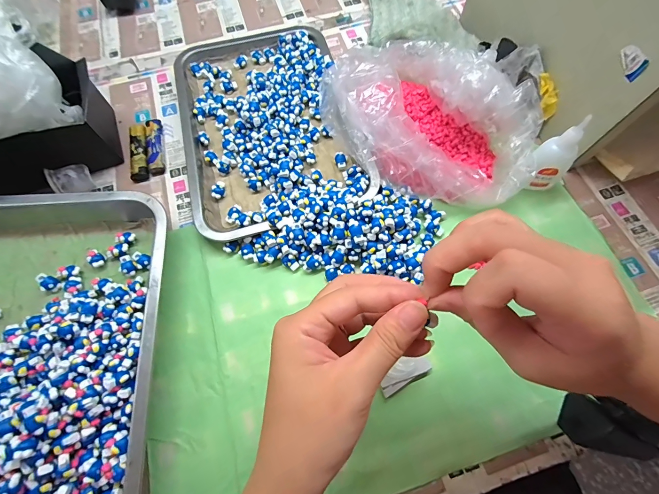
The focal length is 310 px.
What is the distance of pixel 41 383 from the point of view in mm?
275

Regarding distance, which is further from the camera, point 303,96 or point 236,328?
point 303,96

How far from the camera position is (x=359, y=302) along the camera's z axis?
0.563 feet

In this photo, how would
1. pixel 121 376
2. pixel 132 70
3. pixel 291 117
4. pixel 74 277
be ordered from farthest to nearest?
1. pixel 132 70
2. pixel 291 117
3. pixel 74 277
4. pixel 121 376

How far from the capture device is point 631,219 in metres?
0.34

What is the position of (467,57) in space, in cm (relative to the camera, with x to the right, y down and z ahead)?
(14.7, -20.2, 33.2)

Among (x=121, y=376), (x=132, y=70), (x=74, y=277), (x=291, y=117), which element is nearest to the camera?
(x=121, y=376)

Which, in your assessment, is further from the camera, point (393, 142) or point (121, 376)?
point (393, 142)

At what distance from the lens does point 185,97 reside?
40.7 cm

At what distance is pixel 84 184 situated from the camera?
1.181 feet

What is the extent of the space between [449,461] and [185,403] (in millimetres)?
237

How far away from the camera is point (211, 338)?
30.6 cm

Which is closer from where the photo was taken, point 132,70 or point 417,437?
point 417,437

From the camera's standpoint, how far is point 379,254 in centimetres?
31.4

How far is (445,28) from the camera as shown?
0.45 metres

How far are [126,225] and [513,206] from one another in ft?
1.45

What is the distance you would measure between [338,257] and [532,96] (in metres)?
0.26

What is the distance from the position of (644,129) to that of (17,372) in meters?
0.68

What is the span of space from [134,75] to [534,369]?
56.9 cm

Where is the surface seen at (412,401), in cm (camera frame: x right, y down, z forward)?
(7.5, 14.0, 28.3)

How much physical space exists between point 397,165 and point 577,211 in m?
0.21

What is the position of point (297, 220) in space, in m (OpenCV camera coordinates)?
(-0.033, -0.027, 0.323)

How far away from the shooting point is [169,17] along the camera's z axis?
1.625 ft
